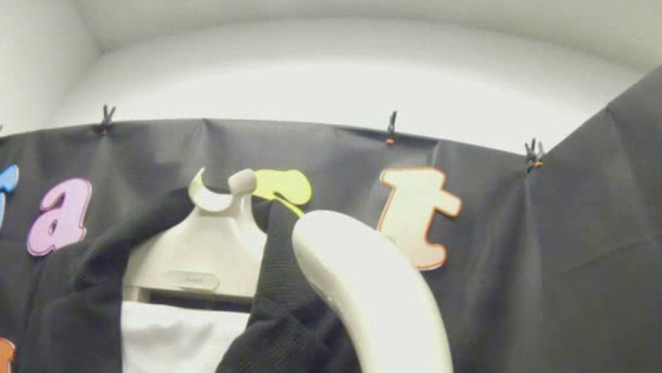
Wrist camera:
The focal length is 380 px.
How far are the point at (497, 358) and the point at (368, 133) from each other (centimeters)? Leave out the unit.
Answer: 64.8
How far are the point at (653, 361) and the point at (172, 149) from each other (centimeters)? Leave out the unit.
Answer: 107.2
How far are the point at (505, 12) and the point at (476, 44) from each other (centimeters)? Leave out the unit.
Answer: 46.0
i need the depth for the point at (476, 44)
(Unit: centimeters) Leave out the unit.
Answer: 248.1
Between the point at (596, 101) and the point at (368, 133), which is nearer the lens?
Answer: point at (368, 133)
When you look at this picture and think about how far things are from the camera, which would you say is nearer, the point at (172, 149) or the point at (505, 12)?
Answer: point at (172, 149)
